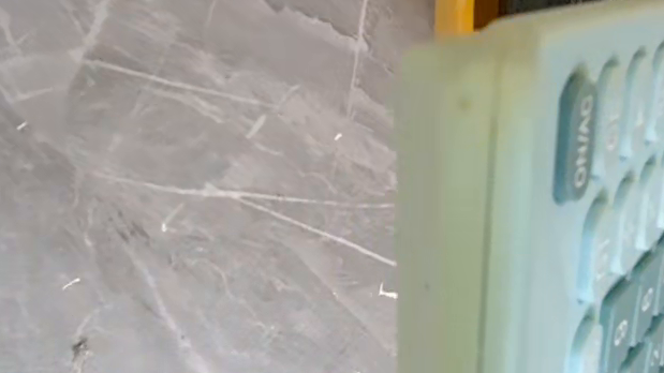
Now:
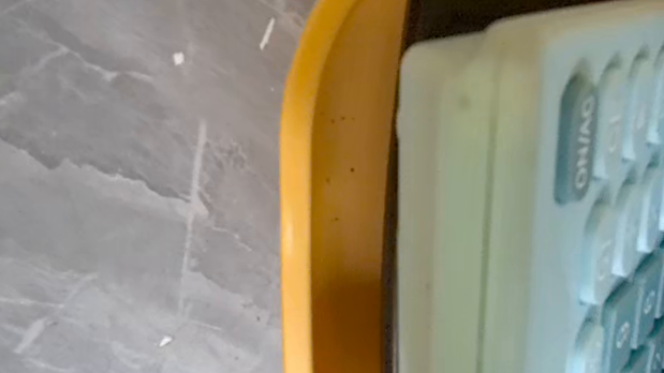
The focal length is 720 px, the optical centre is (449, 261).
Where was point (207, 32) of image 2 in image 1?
out of view
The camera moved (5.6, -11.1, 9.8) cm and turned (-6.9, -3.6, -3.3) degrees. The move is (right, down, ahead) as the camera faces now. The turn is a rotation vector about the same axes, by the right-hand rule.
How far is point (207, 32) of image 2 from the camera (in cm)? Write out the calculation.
Same point in image 1: out of view, so can't triangulate
Depth: about 18.3 cm
